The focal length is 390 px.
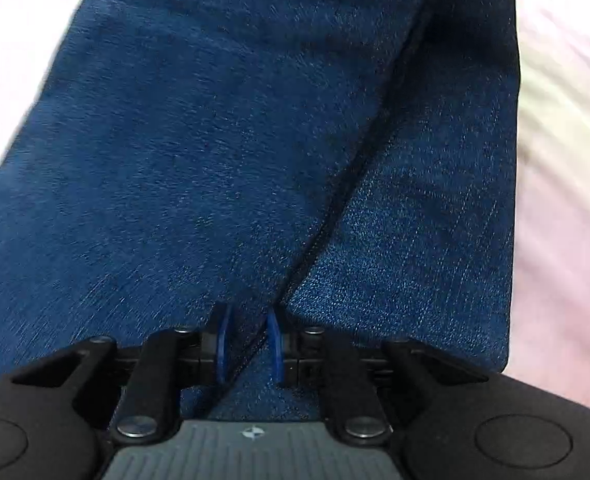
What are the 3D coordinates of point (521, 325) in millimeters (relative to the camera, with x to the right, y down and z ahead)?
(102, 39, 149)

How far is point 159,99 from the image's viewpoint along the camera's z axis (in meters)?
0.175

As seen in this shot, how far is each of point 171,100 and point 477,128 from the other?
149 mm

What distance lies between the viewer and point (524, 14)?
209 millimetres

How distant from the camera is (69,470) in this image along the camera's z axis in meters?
0.044

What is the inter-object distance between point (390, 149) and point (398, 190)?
0.80 inches

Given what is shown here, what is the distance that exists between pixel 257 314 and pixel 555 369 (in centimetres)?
14.0

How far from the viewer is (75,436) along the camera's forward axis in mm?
51

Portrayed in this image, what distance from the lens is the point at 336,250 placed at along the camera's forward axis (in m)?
0.154

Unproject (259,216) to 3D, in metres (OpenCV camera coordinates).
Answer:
(-0.015, -0.010, 0.158)

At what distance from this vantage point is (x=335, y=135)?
166 mm

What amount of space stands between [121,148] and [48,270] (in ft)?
0.224

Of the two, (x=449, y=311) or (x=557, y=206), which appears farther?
(x=557, y=206)

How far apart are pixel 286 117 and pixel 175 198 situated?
6.1 cm

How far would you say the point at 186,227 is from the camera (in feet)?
0.514

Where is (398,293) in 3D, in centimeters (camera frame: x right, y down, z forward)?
(4.0, 2.0, 14.3)

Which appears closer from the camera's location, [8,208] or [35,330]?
[35,330]

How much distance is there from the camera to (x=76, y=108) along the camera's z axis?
0.592 ft

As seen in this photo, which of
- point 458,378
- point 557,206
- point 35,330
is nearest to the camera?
point 458,378

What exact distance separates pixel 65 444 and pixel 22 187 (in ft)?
0.581

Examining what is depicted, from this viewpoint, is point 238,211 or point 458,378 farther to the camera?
point 238,211

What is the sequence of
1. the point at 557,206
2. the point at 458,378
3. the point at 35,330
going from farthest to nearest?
the point at 557,206
the point at 35,330
the point at 458,378

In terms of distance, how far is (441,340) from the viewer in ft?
0.438
